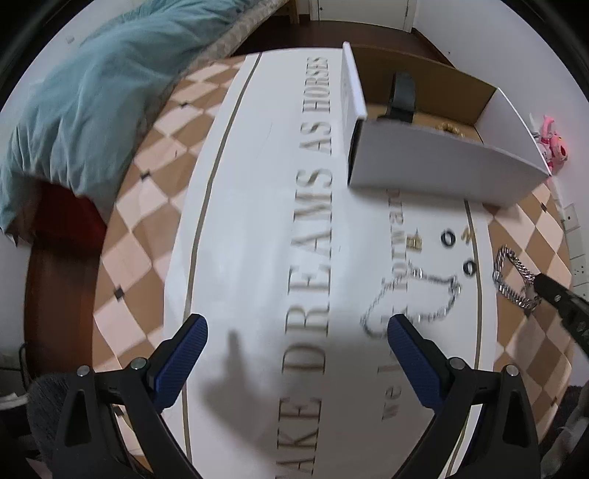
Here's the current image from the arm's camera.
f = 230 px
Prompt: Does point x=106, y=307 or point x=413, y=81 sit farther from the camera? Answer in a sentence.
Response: As for point x=106, y=307 and point x=413, y=81, the farther away is point x=106, y=307.

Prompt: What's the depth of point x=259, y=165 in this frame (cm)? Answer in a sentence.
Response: Along the camera's viewing axis, point x=259, y=165 is 18.0 cm out.

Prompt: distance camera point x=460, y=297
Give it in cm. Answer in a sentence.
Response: Measured from the camera, point x=460, y=297 is 13.5 cm away.

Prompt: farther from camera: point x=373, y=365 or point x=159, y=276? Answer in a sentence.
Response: Depth comparison of point x=373, y=365 and point x=159, y=276: the farther is point x=159, y=276.

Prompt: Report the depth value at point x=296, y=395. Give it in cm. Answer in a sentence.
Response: The distance between the lens and point x=296, y=395 is 12.7 cm.

